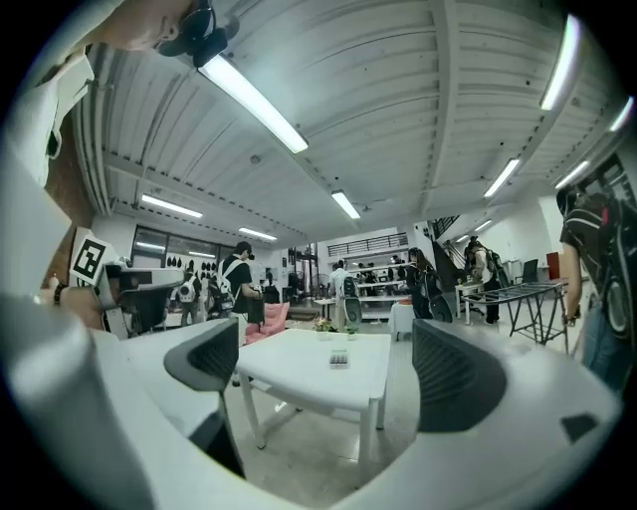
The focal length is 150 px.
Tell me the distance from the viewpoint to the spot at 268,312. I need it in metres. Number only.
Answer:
2.4
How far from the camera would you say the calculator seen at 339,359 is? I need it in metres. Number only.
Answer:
0.6
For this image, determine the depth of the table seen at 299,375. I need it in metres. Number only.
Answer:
0.5
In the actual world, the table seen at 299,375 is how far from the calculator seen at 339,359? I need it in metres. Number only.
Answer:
0.2
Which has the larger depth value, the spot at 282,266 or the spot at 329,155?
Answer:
spot at 282,266
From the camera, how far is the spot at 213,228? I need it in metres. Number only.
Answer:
4.3
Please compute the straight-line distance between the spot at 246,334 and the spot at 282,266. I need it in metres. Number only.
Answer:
4.1
